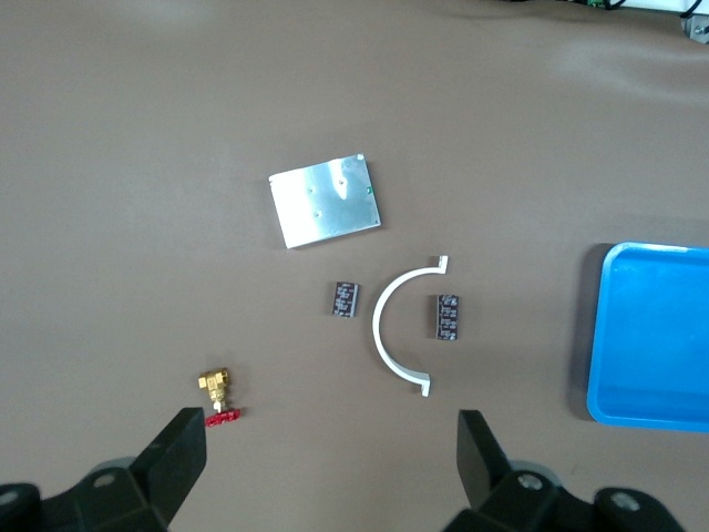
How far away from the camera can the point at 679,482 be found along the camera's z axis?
0.647 m

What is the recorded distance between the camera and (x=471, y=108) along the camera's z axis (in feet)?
2.009

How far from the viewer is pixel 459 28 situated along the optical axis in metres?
0.607

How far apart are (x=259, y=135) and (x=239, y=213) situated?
0.113 metres

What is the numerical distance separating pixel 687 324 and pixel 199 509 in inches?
30.42

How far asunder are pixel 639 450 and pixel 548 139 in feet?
1.597

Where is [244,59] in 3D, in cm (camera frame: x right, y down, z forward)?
(-16.0, -29.7, 59.9)

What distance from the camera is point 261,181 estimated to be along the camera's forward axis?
60.9 cm

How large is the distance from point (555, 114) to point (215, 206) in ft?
1.661

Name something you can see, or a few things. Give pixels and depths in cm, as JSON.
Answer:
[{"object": "table", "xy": [330, 443], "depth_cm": 62.9}]

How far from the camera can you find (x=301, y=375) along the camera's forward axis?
0.623 metres

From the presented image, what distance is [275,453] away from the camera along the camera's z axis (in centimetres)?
62.7

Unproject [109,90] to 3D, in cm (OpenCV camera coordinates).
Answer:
(-34.9, -25.3, 59.6)

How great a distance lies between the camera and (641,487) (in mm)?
646

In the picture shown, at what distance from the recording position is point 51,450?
61.6cm
